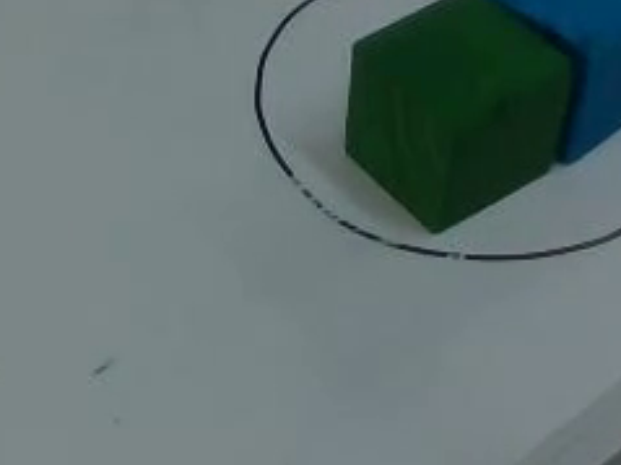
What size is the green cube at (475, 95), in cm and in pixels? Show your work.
Real size ≈ 7.4 cm
Opposite edges: (356, 161), (559, 50)
Apparent size = sqrt((559 - 356)^2 + (161 - 50)^2) = 231 px
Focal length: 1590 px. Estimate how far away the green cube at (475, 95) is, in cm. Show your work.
Distance = focal length * real size / apparent size = 1590 * 7.4 / 231 = 50.9 cm
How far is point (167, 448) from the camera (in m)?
0.476
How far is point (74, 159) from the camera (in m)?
0.560
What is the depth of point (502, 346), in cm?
49.2
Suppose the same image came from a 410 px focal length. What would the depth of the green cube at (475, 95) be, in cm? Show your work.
Distance = focal length * real size / apparent size = 410 * 7.4 / 231 = 13.1 cm
